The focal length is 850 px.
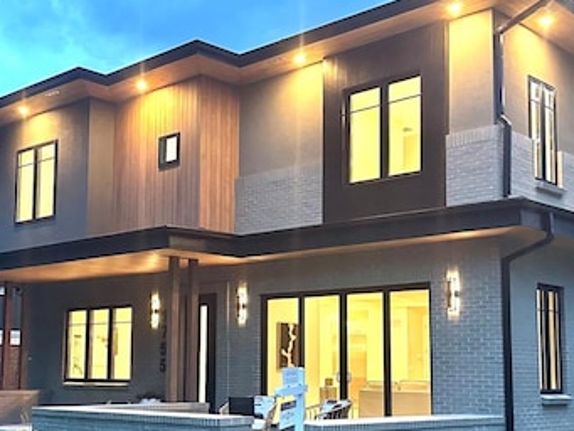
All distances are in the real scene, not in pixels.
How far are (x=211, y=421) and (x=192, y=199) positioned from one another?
5193 mm

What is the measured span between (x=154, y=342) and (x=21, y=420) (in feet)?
10.7

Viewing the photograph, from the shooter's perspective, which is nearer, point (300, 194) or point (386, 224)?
point (386, 224)

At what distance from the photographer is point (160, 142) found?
47.8 ft

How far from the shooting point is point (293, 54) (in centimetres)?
1292

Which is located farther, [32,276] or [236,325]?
[32,276]

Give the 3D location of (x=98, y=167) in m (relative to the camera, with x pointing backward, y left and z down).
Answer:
(-15.39, 3.36, -0.85)

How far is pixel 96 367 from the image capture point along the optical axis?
16165 mm

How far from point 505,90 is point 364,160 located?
89.7 inches

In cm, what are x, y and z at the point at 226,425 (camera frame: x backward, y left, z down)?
(-906, 65, 226)

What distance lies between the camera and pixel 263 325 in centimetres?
1314

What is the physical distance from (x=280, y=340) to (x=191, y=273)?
5.60 feet

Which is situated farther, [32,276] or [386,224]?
[32,276]

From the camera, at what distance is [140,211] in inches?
580

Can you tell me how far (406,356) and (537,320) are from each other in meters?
1.81

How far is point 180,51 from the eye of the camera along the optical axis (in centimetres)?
1338

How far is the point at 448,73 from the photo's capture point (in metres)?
11.4

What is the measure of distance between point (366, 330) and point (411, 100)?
3.28 meters

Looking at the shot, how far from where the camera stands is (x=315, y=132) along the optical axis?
12956 mm

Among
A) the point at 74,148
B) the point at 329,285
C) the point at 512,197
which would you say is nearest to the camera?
the point at 512,197

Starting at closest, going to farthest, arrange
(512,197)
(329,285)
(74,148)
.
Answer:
1. (512,197)
2. (329,285)
3. (74,148)

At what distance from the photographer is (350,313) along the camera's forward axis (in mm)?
12024

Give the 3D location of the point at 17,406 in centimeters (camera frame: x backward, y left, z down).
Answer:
(-1603, 506, 360)
